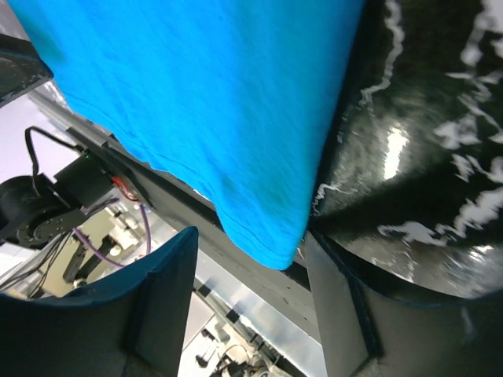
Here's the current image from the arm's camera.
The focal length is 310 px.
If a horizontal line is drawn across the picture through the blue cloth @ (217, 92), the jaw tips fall below it.
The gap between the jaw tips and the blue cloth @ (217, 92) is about 6.8 centimeters.
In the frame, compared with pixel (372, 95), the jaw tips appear lower.
